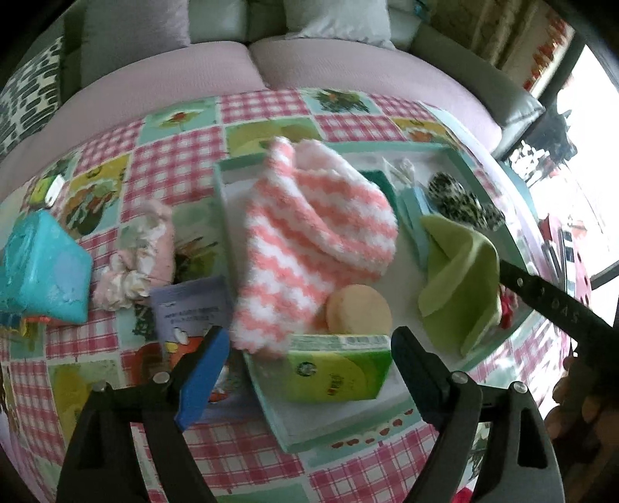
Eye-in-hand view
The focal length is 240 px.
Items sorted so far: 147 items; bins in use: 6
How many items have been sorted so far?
So far, 147 items have been sorted.
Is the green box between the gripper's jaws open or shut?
The green box looks shut.
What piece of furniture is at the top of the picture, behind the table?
It is a sofa with cushions.
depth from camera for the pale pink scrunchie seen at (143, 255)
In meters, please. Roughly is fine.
roughly 0.15 metres
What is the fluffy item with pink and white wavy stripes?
A fuzzy cloth
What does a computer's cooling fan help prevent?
It helps prevent the computer's parts from overheating.
